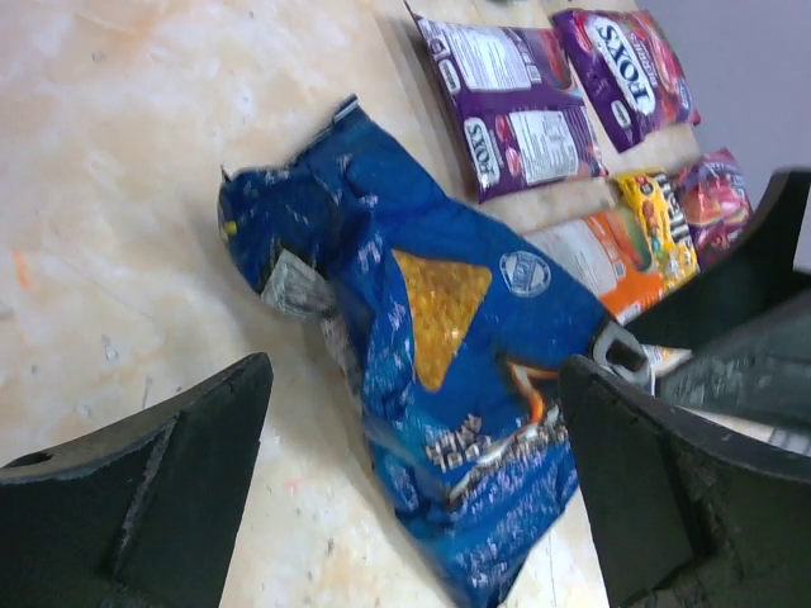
Q1. With the camera at the origin and axes x forward, y left, z up, what are the coordinates of the purple packet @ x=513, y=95 in centimeters?
A1. 34.3, -7.1, 14.6

